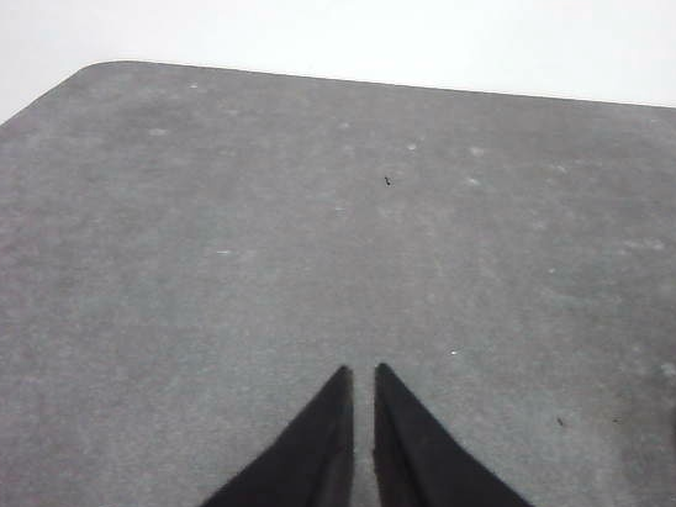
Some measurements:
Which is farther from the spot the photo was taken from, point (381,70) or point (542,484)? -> point (381,70)
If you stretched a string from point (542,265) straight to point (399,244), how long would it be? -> 10.0 centimeters
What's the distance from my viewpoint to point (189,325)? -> 30.9 centimeters
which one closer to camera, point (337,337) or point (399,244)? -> point (337,337)
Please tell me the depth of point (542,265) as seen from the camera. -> 38.2 centimeters
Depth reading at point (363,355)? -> 29.8 centimeters
